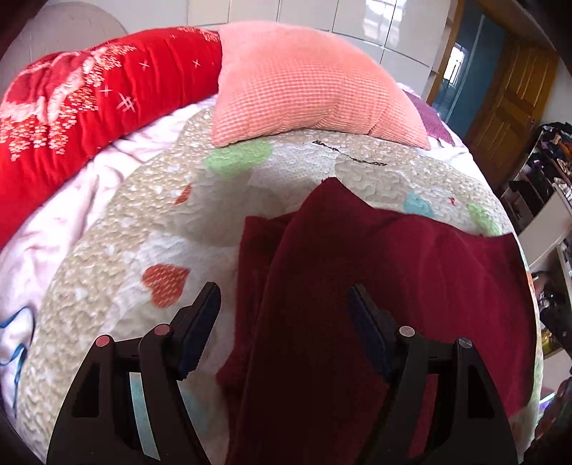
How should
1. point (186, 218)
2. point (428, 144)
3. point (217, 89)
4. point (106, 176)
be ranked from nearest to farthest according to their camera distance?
point (186, 218), point (106, 176), point (428, 144), point (217, 89)

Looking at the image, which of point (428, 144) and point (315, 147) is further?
point (428, 144)

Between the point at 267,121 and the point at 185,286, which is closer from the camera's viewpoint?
the point at 185,286

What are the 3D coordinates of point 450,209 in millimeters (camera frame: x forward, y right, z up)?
(278, 268, 40)

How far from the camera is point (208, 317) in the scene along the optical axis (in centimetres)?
9.6

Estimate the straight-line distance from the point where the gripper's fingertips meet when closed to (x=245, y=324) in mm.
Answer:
40

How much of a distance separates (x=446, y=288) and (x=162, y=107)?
50.8 cm

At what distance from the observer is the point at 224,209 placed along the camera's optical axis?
0.228m

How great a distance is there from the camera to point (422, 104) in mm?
555

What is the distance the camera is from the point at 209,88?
39.1cm

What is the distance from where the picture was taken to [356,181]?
0.273m

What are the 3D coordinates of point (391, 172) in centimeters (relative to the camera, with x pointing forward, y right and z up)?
(30.1, 16.6, 9.6)

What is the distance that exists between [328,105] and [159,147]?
0.884 ft

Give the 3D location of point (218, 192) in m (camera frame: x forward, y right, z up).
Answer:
(0.242, -0.074, 0.048)

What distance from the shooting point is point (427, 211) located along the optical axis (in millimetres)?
263

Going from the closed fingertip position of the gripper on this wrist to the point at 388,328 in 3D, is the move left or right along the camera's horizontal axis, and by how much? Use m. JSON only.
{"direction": "right", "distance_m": 0.043}

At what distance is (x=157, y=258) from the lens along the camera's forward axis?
0.183 metres

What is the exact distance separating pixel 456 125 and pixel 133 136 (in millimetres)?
3384

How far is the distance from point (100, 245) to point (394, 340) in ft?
0.855

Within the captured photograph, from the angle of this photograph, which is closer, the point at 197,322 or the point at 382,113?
the point at 197,322

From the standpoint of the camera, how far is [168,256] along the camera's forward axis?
0.614ft

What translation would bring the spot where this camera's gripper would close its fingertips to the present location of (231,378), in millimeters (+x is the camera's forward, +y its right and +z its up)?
(-15, -32, -56)

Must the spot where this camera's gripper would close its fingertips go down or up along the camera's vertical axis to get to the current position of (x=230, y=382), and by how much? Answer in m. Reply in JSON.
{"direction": "down", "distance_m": 0.060}

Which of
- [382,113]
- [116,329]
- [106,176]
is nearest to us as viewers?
[116,329]

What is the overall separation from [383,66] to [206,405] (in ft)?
6.644

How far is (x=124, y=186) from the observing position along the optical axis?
0.226 metres

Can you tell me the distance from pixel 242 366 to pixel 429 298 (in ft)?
0.526
